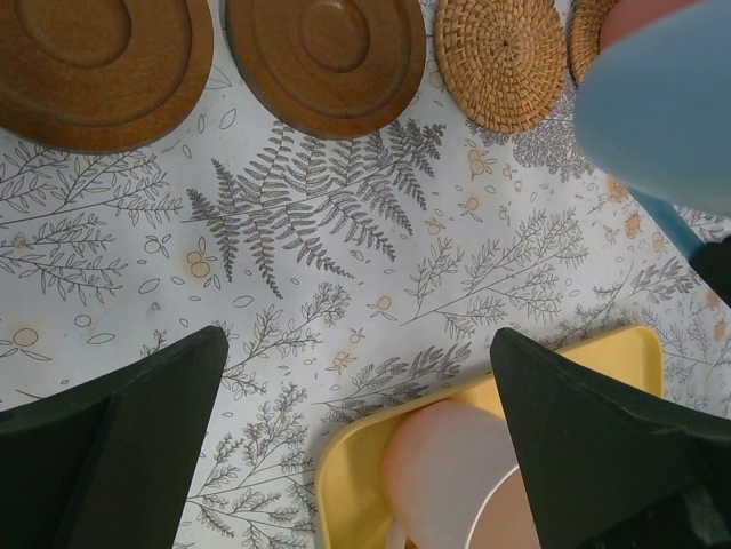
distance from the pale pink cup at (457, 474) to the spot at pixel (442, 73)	22.5 cm
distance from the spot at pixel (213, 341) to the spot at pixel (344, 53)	17.5 cm
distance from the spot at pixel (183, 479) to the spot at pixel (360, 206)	17.3 cm
